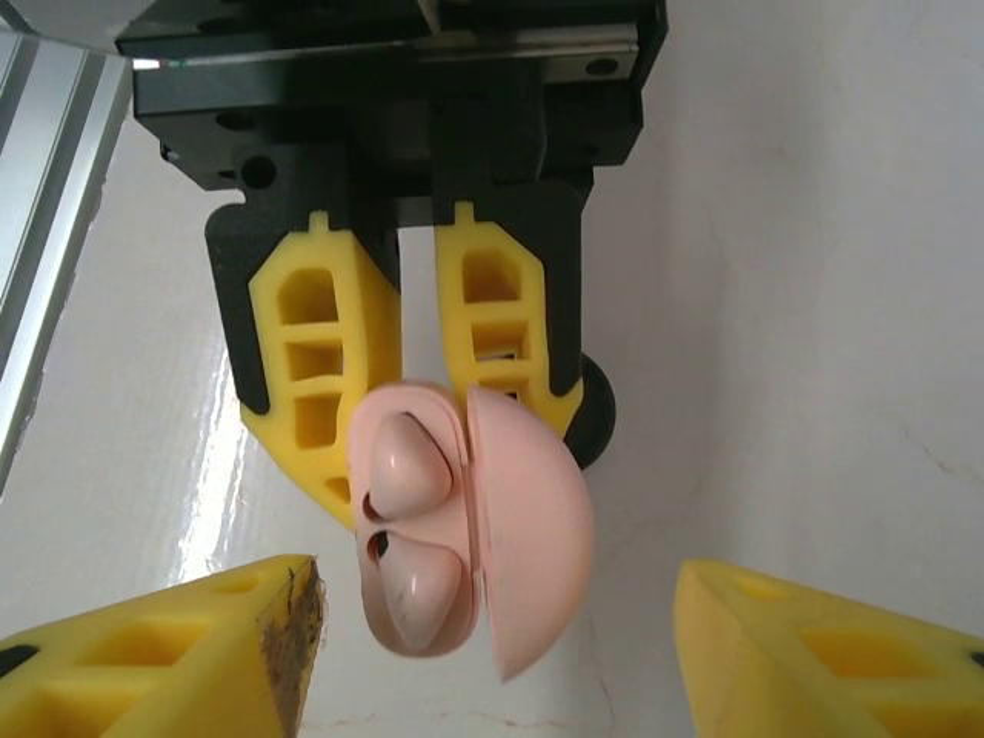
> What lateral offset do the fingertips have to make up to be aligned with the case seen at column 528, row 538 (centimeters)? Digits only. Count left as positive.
-0.4
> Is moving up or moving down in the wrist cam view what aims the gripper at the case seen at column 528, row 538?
up
